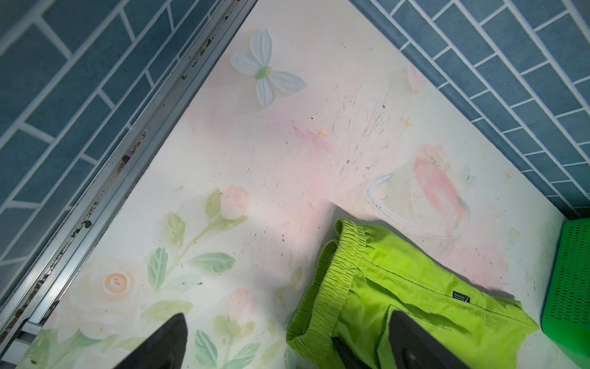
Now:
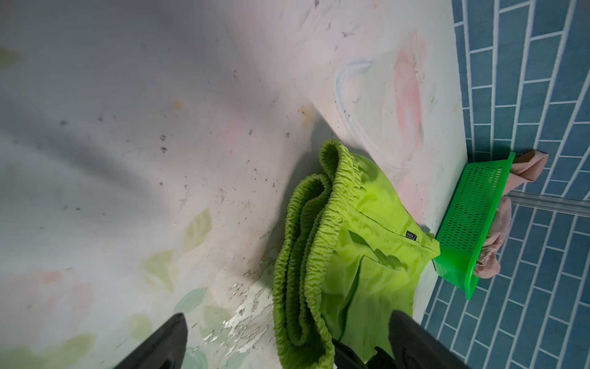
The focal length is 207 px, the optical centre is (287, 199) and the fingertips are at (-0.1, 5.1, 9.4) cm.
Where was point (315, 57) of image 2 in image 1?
[350, 184]
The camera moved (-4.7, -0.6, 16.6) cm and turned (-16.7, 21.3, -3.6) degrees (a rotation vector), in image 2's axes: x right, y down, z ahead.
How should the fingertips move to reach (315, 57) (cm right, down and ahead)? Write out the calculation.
In image 1: (350, 184)
Lens distortion: small, but non-square pixels can throw off triangulation
Depth ≈ 18.9 cm
Right of the camera ≈ 2.6 cm
Down from the camera ≈ -12.2 cm
From the fingertips = (right, down, depth) - fingertips = (2.6, -12.2, 18.9) - (-0.1, 5.1, 9.4) = (2.7, -17.3, 9.5) cm
If I closed now, would that point be between the fingertips? no
